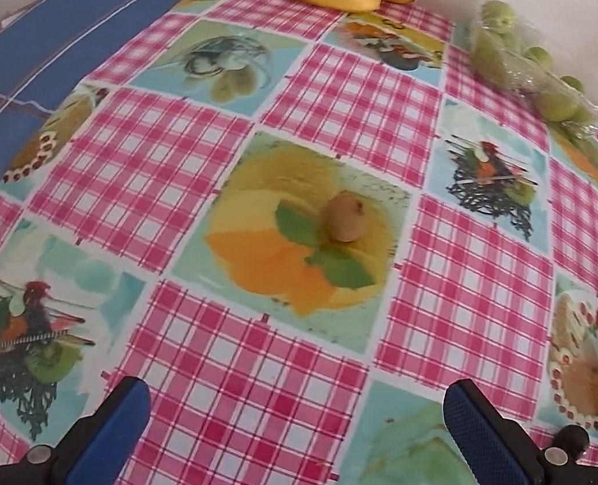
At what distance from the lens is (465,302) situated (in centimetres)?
20.5

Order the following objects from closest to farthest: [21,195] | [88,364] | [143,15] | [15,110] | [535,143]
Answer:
[88,364] < [21,195] < [15,110] < [535,143] < [143,15]

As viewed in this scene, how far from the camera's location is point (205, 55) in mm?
276

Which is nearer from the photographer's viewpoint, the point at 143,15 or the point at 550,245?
the point at 550,245

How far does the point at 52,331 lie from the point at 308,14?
37.6 centimetres

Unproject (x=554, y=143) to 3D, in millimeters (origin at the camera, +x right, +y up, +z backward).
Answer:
(270, 112, -295)

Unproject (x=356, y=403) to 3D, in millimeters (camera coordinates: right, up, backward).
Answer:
(31, -84, -170)

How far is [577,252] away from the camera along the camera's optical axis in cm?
24.1

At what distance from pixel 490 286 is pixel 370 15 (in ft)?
1.083

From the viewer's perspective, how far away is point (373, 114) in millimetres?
264

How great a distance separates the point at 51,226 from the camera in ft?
0.626

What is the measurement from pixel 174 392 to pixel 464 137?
28.5 centimetres

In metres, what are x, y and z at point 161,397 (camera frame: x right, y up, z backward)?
(-0.071, -0.078, -0.158)

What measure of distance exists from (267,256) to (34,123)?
23.7 centimetres

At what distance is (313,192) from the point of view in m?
0.223

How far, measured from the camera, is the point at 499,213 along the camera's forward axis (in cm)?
24.0

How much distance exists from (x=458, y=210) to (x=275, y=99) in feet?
0.521

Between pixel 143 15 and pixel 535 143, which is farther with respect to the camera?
pixel 143 15

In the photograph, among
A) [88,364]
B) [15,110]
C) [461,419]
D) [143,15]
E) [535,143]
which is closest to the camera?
[461,419]

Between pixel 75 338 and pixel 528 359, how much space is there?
28.4 centimetres

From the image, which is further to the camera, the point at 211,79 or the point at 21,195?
the point at 211,79

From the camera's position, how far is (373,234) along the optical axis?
216 millimetres

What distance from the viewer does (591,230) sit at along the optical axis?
0.253m
